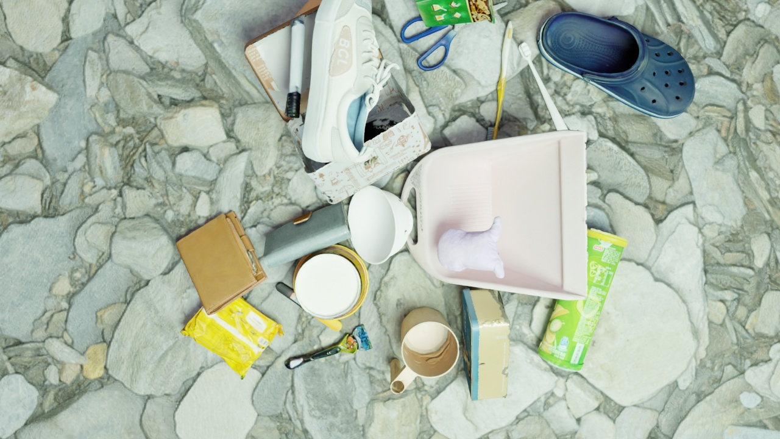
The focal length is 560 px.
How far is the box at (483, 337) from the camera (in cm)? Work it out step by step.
Opposite edges: (485, 289), (488, 399)
Physical size across the line of sight ≈ 16.2 cm
Apparent size = √((488 − 485)² + (399 − 289)²) = 110 px
Distance = focal length × physical size ÷ apparent size = 560 × 16.2 ÷ 110 = 82.5 cm
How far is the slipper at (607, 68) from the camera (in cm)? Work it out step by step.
Opposite edges: (546, 20), (693, 99)
Physical size across the line of sight ≈ 24.7 cm
Apparent size = √((693 − 546)² + (99 − 20)²) = 167 px
Distance = focal length × physical size ÷ apparent size = 560 × 24.7 ÷ 167 = 82.8 cm
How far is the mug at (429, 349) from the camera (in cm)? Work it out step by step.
Opposite edges: (437, 310), (393, 393)
Physical size across the line of sight ≈ 14.3 cm
Apparent size = √((437 − 393)² + (393 − 310)²) = 94 px
Distance = focal length × physical size ÷ apparent size = 560 × 14.3 ÷ 94 = 85.2 cm
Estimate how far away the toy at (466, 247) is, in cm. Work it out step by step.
Opposite edges: (437, 252), (499, 252)
Physical size across the line of sight ≈ 8.7 cm
Apparent size = 499 − 437 = 62 px
Distance = focal length × physical size ÷ apparent size = 560 × 8.7 ÷ 62 = 78.6 cm
